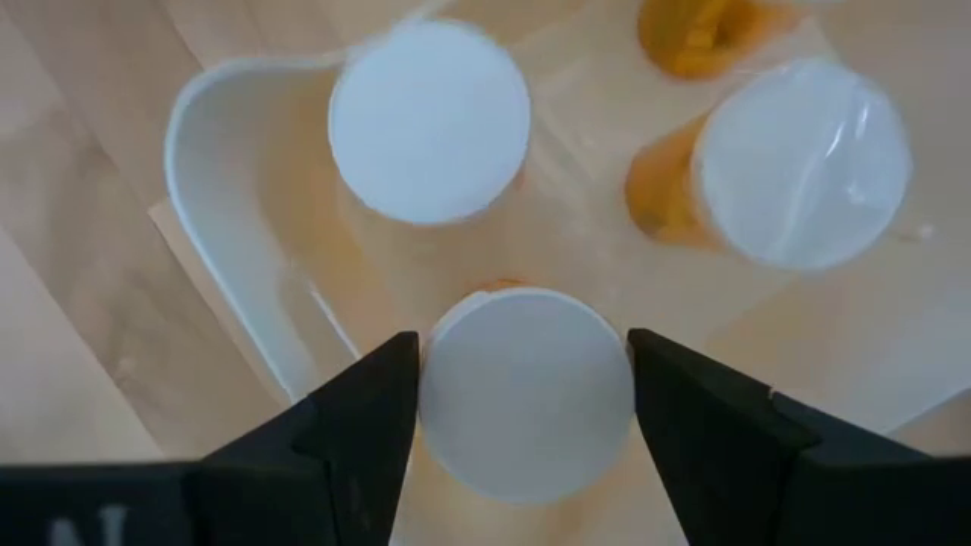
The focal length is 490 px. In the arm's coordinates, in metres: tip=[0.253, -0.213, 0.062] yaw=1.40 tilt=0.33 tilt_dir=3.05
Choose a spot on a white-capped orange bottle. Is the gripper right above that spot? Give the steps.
White-capped orange bottle: at (522, 390)
Where the gripper would land: (530, 354)
Offset right in the image ≈ -0.002 m
Offset up in the image ≈ -0.004 m
Image right, in the arm's axes = (cos(yaw), sin(yaw)) = (cos(1.40), sin(1.40)) = (0.170, 0.985)
Image up, in the arm's axes = (-sin(yaw), cos(yaw)) = (-0.985, 0.170)
Move = offset right × image right + offset up × image up = -0.002 × (0.170, 0.985) + (-0.004) × (-0.985, 0.170) = (0.004, -0.003) m
New position = tip + move = (0.253, -0.213) + (0.004, -0.003) = (0.257, -0.216) m
Length of the move = √(0.004² + (-0.003)²) = 0.005 m
Lined up (within 0.02 m)? 0.005 < 0.02, so yes
